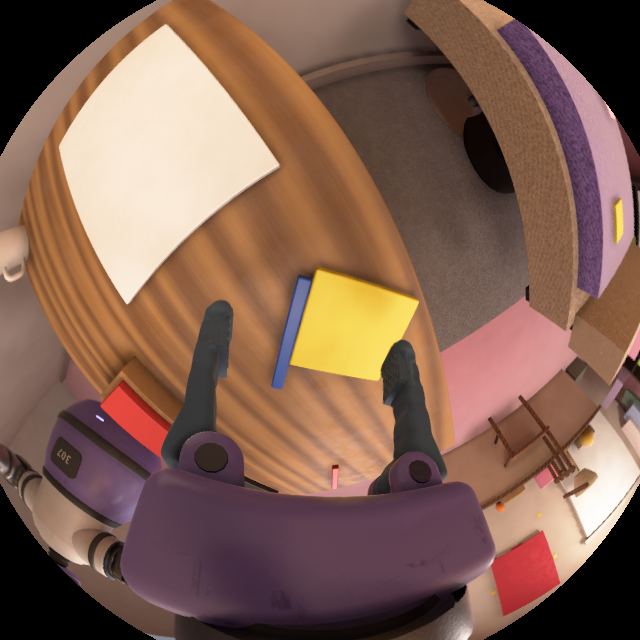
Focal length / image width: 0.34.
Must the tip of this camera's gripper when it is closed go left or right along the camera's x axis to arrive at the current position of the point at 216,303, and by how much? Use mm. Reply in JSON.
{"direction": "left", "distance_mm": 53}

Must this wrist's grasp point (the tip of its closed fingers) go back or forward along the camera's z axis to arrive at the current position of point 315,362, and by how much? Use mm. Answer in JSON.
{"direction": "forward", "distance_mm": 77}

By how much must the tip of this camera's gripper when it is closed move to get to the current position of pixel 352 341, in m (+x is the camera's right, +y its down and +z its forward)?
(0.035, 0.008, 0.067)

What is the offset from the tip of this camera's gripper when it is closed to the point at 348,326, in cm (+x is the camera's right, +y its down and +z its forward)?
(3.0, -0.6, 6.0)

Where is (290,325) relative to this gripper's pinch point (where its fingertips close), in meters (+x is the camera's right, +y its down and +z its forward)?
(-0.022, -0.007, 0.059)

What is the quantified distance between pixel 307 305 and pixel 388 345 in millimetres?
90

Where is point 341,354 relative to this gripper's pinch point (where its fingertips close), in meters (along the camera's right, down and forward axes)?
(0.025, 0.021, 0.074)

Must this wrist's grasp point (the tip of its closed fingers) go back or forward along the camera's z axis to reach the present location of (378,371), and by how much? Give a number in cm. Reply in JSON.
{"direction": "forward", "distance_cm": 8.6}

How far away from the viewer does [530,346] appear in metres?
1.089

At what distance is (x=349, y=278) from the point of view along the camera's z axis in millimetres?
175

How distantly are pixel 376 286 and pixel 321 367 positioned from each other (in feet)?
0.317

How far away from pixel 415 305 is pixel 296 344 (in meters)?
0.117

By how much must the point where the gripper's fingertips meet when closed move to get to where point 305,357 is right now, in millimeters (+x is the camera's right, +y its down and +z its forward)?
(-10, 24, 74)

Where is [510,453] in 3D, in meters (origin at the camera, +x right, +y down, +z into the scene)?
(1.603, 1.123, 1.060)

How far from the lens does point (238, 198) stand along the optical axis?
0.150m

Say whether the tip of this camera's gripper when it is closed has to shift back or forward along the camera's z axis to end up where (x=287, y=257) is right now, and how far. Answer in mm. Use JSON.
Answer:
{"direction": "forward", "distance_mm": 41}

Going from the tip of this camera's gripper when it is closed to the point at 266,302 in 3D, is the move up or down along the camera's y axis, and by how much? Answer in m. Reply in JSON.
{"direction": "up", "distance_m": 0.028}

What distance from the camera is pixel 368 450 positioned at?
0.324 metres

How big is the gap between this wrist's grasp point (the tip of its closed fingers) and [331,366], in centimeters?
8.9

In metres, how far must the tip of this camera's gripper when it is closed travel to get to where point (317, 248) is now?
0.082
